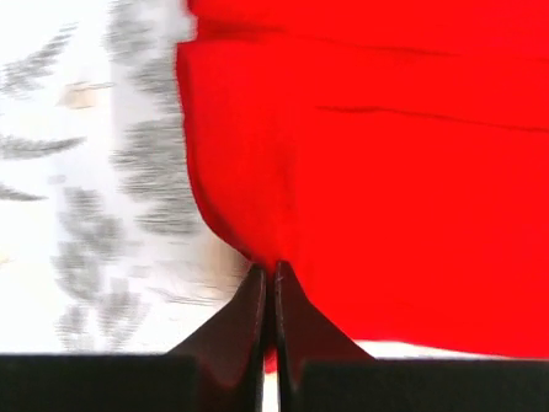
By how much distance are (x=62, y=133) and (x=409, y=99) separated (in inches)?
5.31

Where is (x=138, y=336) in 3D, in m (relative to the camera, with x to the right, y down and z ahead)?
(-0.058, 0.055, 0.204)

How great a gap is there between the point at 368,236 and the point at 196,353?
0.12m

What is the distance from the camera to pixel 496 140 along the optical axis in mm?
189

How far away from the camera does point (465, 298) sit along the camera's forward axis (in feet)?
0.65

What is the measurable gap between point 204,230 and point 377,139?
7.8 centimetres

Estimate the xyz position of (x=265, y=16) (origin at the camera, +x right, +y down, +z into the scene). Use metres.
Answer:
(-0.003, -0.070, 0.179)

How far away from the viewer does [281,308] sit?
10.3cm

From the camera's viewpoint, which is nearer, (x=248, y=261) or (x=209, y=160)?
(x=209, y=160)

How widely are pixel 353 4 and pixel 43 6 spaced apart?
0.376ft

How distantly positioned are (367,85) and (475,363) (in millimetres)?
163

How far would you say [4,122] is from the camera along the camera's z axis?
184 mm

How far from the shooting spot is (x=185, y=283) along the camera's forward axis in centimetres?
20.2

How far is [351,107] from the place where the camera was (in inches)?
7.36

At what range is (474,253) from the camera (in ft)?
0.64

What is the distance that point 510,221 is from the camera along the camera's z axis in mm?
194

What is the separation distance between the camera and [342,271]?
0.635ft

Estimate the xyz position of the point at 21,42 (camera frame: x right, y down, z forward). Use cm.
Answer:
(-9.4, -6.1, 17.9)

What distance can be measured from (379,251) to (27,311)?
14.6cm
